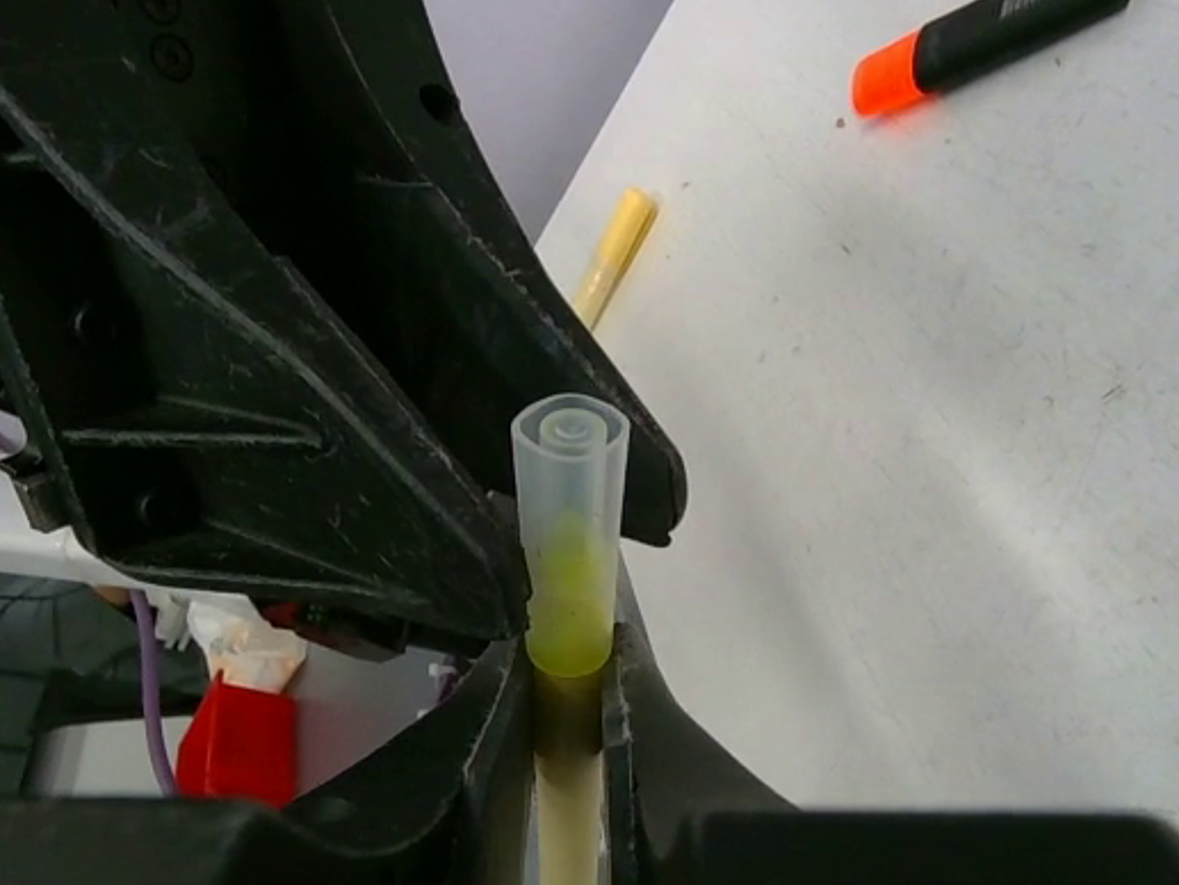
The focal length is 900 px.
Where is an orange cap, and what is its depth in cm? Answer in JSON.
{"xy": [888, 85], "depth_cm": 34.2}
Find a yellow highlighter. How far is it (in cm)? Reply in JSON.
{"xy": [635, 215], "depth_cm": 50.6}
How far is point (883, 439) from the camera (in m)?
0.32
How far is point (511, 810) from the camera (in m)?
0.10
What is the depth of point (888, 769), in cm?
27.7
